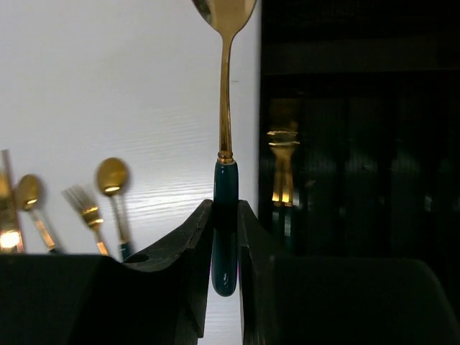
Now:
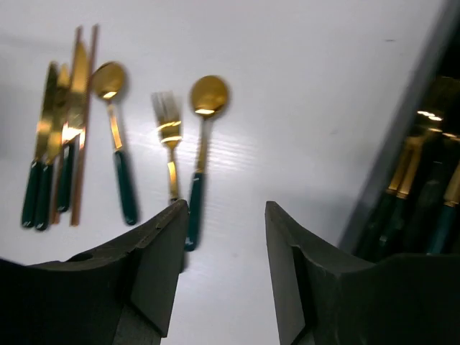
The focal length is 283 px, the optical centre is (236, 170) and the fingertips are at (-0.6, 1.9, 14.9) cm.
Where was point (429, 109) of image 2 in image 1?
[277, 128]
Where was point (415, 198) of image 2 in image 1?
[305, 200]
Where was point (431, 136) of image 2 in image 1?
[294, 148]
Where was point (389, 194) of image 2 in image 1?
[278, 206]
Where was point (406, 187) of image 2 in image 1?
[288, 196]
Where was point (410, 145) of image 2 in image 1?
[279, 159]
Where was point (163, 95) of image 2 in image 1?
[72, 190]
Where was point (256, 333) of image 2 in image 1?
out of view
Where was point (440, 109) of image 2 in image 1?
[288, 125]
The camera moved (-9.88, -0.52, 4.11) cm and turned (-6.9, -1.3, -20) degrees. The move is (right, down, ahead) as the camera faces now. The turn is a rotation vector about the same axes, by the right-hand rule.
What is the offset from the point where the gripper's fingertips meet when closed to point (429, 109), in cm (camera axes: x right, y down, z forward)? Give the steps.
Same point in image 1: (277, 128)
Lens distortion: small
Corrected for the turn = (277, 128) rotated by (6.9, 1.3, 20) degrees = (303, 111)
Disparity in x = 303 − 429 = -126 px
Pixels from centre = 303 − 236 = 67 px
Depth = (focal length × move right − pixels from centre × move ahead) ÷ disparity = (283 × (-9.88) − 67 × 4.11) ÷ (-126) = (-2796.04 − 275.37) ÷ (-126) = -3071.41 ÷ (-126) = 24.4 cm
Right of the camera ≈ 16.9 cm
Down from the camera ≈ -5.3 cm
Offset = (right, down, depth) − fingertips = (16.9, -5.3, 24.4) − (-0.6, 1.9, 14.9) = (17.5, -7.2, 9.5) cm
Between the fingers? no
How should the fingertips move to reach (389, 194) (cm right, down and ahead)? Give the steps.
Same point in image 1: (278, 206)
Lens distortion: small
Corrected for the turn = (278, 206) rotated by (6.9, 1.3, 20) degrees = (275, 186)
Disparity in x = 275 − 389 = -114 px
Pixels from centre = 275 − 236 = 39 px
Depth = (focal length × move right − pixels from centre × move ahead) ÷ disparity = (283 × (-9.88) − 39 × 4.11) ÷ (-114) = (-2796.04 − 160.29) ÷ (-114) = -2956.33 ÷ (-114) = 25.9 cm
Right of the camera = (x − centre x) × depth ÷ focal length = (389 − 236) × 25.9 ÷ 283 = 14.0 cm
Down from the camera = (y − centre y) × depth ÷ focal length = (194 − 170) × 25.9 ÷ 283 = 2.2 cm
Offset = (right, down, depth) − fingertips = (14.0, 2.2, 25.9) − (-0.6, 1.9, 14.9) = (14.6, 0.3, 11.0) cm
Between the fingers? no
